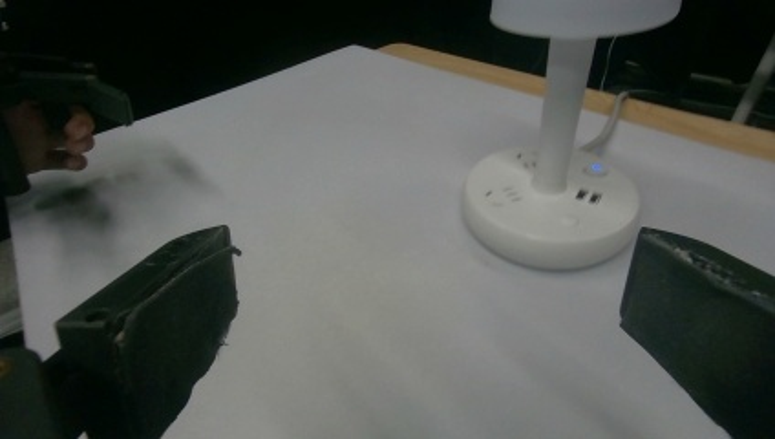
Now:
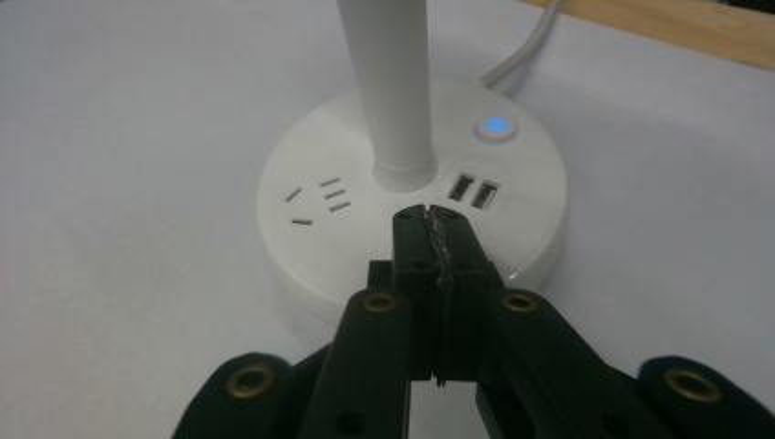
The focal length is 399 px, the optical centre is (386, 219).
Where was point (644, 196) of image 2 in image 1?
[681, 216]
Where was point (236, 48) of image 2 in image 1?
[406, 124]
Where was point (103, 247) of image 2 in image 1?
[356, 221]
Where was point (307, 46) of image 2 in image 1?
[454, 126]
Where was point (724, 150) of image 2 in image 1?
[729, 197]
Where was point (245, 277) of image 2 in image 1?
[449, 239]
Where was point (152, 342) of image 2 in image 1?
[403, 265]
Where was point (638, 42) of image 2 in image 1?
[673, 138]
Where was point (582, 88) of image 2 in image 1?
[638, 160]
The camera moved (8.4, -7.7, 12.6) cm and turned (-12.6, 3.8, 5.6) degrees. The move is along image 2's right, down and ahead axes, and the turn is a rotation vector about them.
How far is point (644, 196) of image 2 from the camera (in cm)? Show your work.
In image 1: (681, 216)
Lens distortion: small
With the camera's turn undone = (681, 216) rotated by (12.6, -3.8, -5.6) degrees = (645, 101)
Parallax in y = 101 - 196 = -95 px
Pixels from centre = 101 - 219 = -118 px
Depth = (focal length × move down - pixels from centre × move ahead) / parallax = (399 × (-7.7) - (-118) × 12.6) / (-95) = (-3072.3 - (-1486.8)) / (-95) = -1585.5 / (-95) = 16.7 cm
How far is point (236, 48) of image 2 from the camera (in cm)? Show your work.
In image 1: (406, 124)
Lens distortion: small
With the camera's turn undone = (406, 124) rotated by (12.6, -3.8, -5.6) degrees = (365, 24)
Parallax in x = 365 - 236 = 129 px
Pixels from centre = 365 - 386 = -21 px
Depth = (focal length × move right - pixels from centre × move ahead) / parallax = (399 × 8.4 - (-21) × 12.6) / 129 = (3351.6 - (-264.6)) / 129 = 3616.2 / 129 = 28.0 cm
